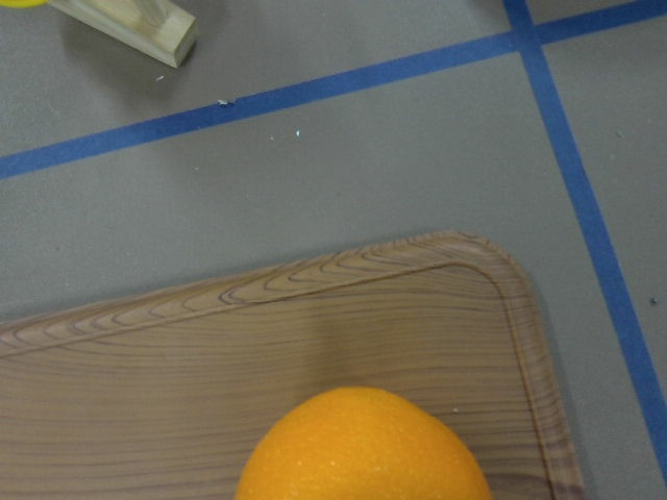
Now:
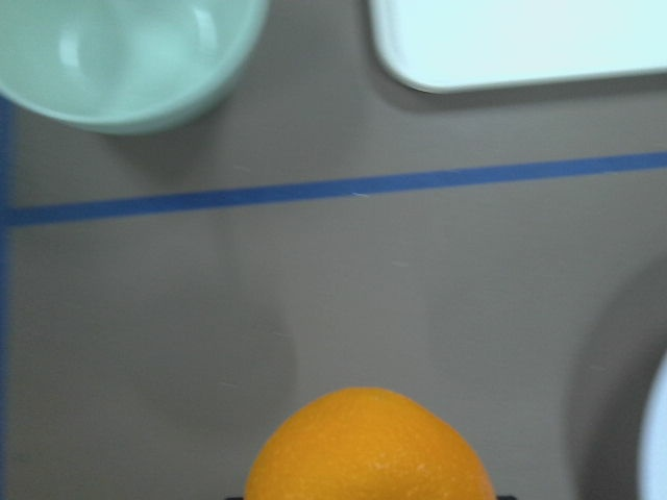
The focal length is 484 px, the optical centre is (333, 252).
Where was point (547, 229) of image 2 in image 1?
out of view
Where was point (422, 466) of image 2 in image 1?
moved
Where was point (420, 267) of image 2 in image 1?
out of view
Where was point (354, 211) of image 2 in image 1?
out of view
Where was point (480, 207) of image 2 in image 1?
out of view
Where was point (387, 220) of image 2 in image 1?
out of view
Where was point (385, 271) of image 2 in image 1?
out of view
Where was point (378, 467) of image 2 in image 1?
moved
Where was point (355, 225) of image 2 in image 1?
out of view
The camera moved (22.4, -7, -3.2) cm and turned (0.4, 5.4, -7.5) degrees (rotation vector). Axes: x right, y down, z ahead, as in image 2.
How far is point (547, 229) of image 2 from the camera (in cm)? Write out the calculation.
Match in image 1: out of view, so can't triangulate
Estimated depth ~ 27.2 cm
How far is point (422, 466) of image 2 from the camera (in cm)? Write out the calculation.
Match in image 1: it moved, so can't triangulate
Estimated depth ~ 14.3 cm
